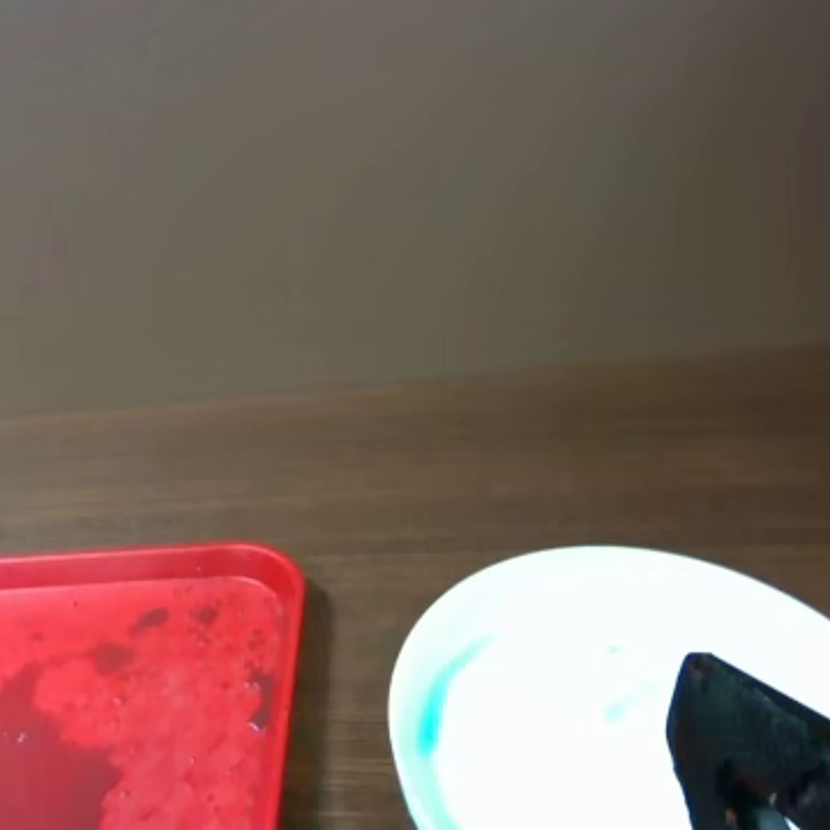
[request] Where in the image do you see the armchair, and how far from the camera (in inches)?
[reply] I can't find the armchair in this picture.
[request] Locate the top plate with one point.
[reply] <642, 681>
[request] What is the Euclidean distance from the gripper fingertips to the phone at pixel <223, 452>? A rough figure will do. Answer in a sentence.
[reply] I can't spot any phone.
